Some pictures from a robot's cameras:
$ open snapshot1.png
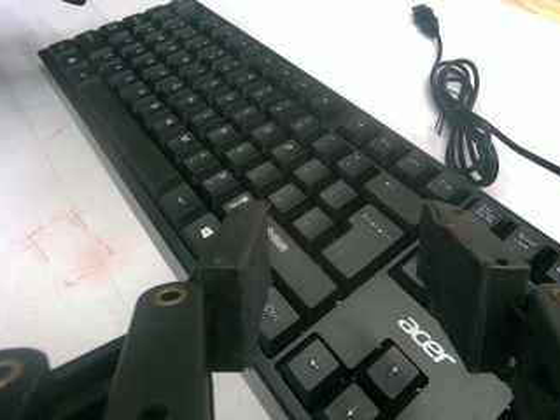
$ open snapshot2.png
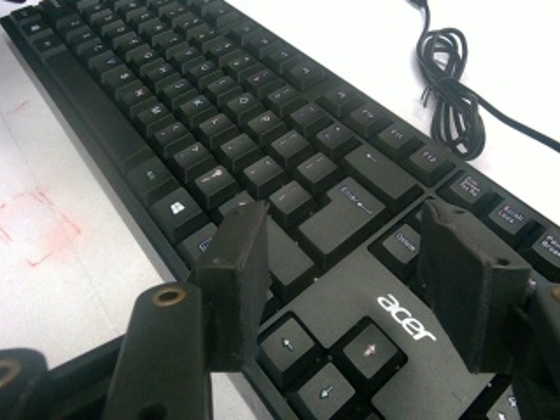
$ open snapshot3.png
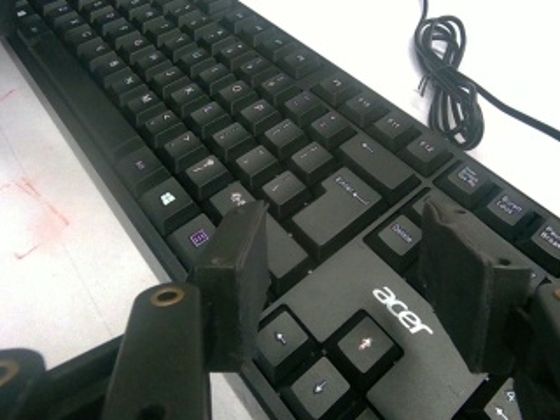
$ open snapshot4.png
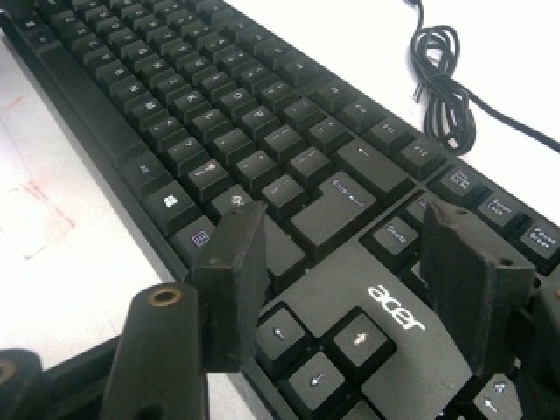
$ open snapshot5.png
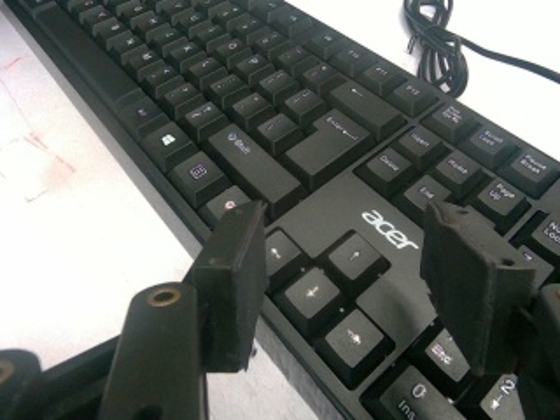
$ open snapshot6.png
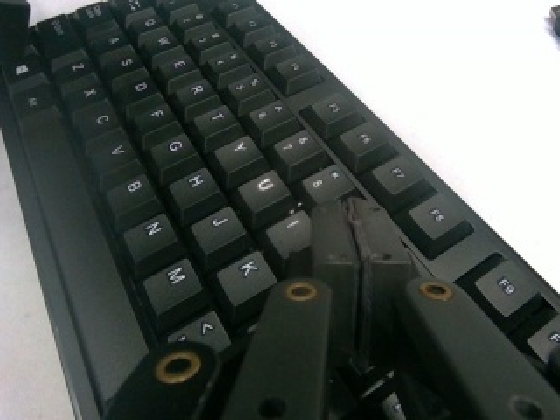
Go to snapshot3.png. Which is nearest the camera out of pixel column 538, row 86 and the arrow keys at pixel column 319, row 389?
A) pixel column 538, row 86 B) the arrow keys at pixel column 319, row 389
B
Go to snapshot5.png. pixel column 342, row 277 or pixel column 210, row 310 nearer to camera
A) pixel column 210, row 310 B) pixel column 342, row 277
A
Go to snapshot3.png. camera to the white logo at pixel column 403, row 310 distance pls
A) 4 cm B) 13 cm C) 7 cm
B
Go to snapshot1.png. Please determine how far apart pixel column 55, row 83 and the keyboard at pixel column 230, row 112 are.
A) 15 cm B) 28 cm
A
